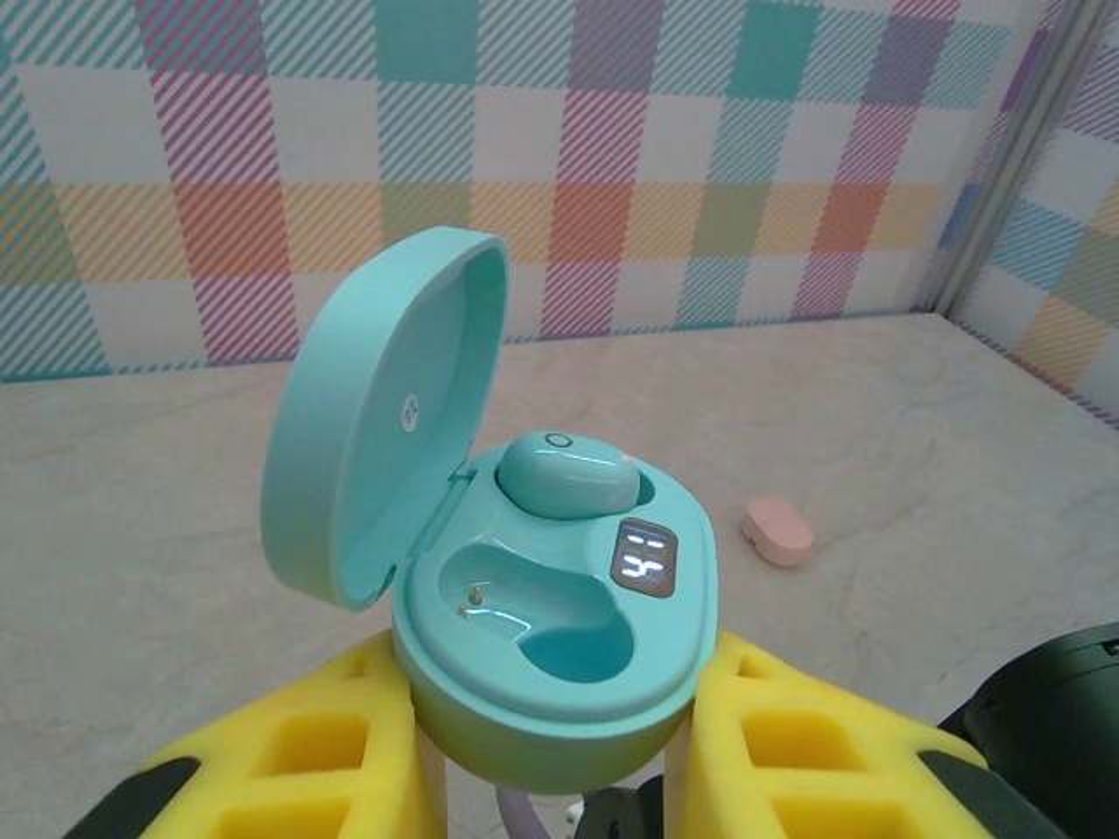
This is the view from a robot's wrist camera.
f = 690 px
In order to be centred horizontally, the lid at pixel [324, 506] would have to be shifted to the right.
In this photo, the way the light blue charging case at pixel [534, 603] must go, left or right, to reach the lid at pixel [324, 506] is left.
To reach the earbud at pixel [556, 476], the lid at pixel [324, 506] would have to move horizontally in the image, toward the right.
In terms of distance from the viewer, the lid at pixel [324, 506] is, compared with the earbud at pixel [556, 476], closer.
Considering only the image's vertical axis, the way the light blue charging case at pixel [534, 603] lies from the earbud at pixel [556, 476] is down.
